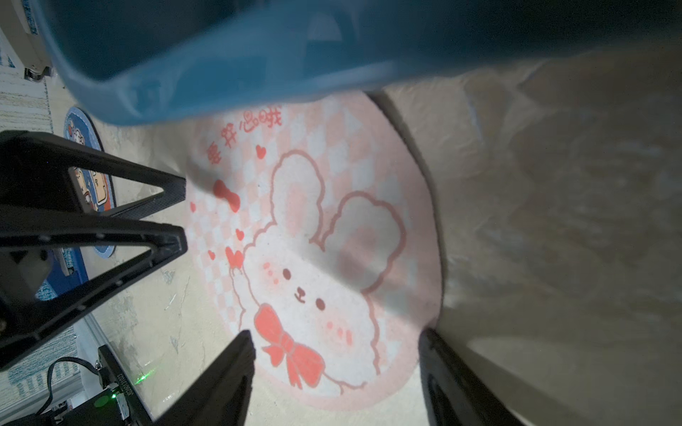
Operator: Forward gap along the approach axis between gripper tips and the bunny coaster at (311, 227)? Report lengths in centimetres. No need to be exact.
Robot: Estimated 4 cm.
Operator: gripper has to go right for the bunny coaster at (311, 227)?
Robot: no
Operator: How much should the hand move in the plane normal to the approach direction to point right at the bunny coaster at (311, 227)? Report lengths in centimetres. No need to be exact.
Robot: It's 1 cm to the left and 3 cm up in the gripper's frame.
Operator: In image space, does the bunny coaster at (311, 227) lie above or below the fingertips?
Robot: The bunny coaster at (311, 227) appears above the fingertips in the photo.
